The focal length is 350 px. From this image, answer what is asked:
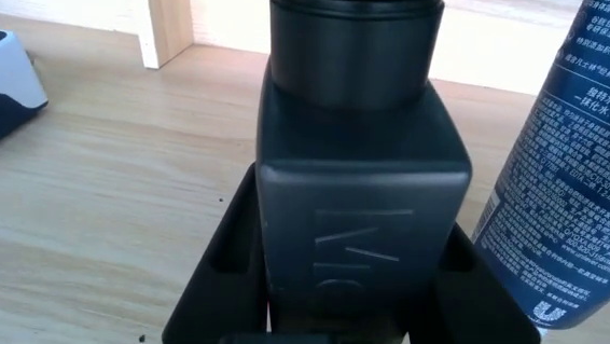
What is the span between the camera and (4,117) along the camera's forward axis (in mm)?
281

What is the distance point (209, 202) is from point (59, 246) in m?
0.091

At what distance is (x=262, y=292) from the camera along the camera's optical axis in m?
0.078

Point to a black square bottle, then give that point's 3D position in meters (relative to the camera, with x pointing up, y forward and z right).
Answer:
[362, 219], at (-0.008, 0.062, 0.010)

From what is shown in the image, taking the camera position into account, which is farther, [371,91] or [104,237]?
[104,237]

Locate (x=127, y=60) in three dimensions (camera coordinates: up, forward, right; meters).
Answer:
(0.136, 0.431, -0.217)

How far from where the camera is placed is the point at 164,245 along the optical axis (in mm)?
211

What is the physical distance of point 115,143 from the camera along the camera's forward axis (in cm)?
29.0

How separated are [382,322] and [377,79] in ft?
0.187

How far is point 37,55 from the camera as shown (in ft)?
1.391

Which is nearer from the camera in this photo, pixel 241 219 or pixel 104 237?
pixel 241 219

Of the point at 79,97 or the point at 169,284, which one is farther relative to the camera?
the point at 79,97

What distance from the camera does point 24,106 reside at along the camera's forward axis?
298mm

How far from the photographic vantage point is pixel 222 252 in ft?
0.276

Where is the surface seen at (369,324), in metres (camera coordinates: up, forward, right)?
(-0.037, 0.083, 0.016)

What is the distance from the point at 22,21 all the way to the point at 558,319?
711 mm

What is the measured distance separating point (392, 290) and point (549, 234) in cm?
9.9

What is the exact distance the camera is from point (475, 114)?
39.0cm
